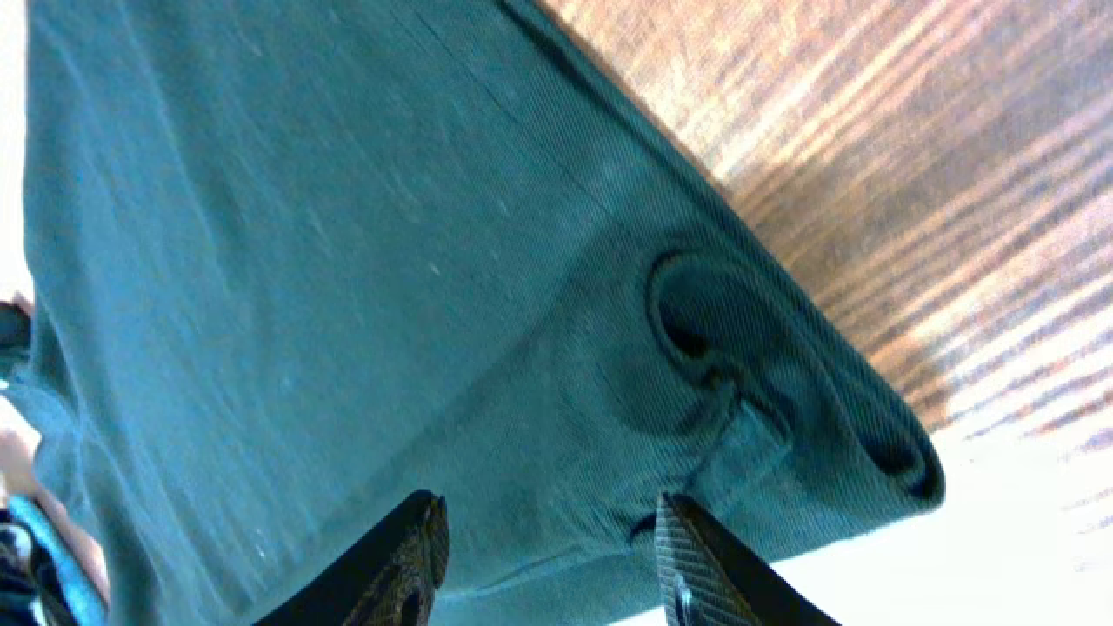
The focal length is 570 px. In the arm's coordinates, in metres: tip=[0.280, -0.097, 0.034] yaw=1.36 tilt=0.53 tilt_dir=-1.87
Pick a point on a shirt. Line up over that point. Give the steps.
Shirt: at (731, 364)
Going straight down, the gripper lands at: (638, 412)
Gap right in the image ≈ 0.018 m
Gap up in the image ≈ 0.015 m
Image right, in the arm's axes = (cos(yaw), sin(yaw)) = (cos(1.36), sin(1.36)) = (0.209, 0.978)
Image up, in the arm's axes = (-sin(yaw), cos(yaw)) = (-0.978, 0.209)
Move = gap right × image right + gap up × image up = 0.018 × (0.209, 0.978) + 0.015 × (-0.978, 0.209) = (-0.011, 0.021) m
Target = tip + move = (0.280, -0.097) + (-0.011, 0.021) = (0.269, -0.076) m
Distance to move = √((-0.011)² + 0.021²) = 0.024 m
Lined up before moving (within 0.02 m)? 0.024 ≥ 0.02, so no
